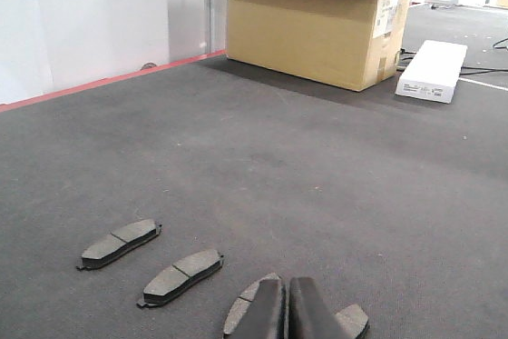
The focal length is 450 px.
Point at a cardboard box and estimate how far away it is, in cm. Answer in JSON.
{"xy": [334, 40], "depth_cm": 117.3}
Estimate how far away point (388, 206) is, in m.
0.691
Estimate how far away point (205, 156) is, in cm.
79.5
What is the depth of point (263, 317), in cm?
10.5
